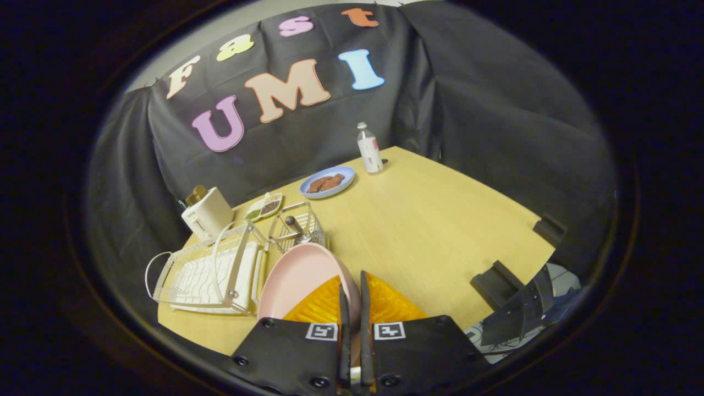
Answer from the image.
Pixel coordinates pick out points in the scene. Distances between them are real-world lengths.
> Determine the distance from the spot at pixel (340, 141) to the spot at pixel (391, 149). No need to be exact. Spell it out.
Twenty-six centimetres
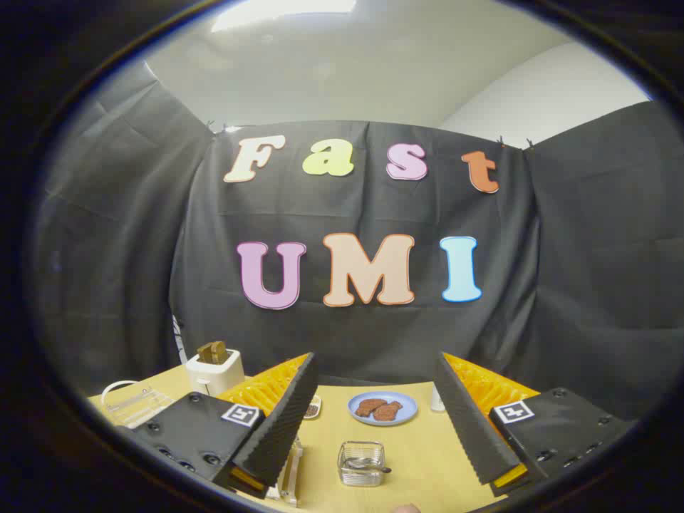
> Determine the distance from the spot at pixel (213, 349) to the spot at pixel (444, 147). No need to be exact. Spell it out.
One hundred forty-three centimetres
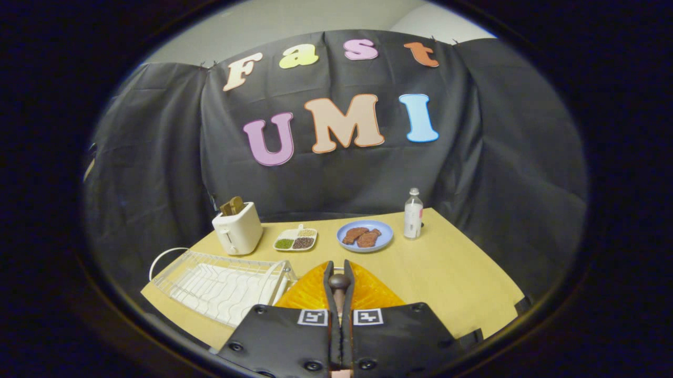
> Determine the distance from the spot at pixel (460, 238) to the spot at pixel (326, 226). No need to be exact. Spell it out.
Fifty-six centimetres
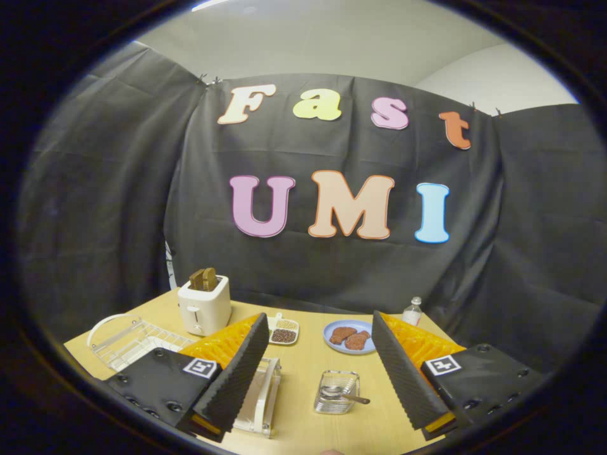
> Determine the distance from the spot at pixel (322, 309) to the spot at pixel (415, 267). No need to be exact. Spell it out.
Fifty centimetres
